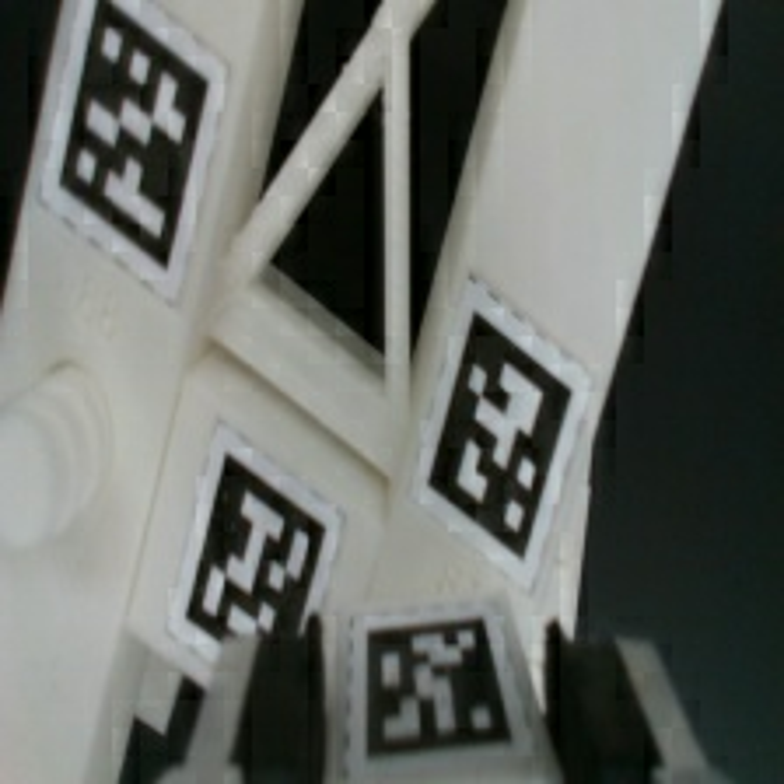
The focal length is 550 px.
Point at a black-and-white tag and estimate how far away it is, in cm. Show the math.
Pixel: (134, 127)
Edge pixels: (55, 126), (209, 160)
Span in pixels = √((209 - 55)² + (160 - 126)²) = 158 px
True span ≈ 2.6 cm
Distance = focal length × true span / span in pixels = 550 × 2.6 / 158 = 9.1 cm
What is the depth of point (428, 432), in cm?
10.2
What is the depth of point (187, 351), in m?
0.099
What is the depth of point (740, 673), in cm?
19.9
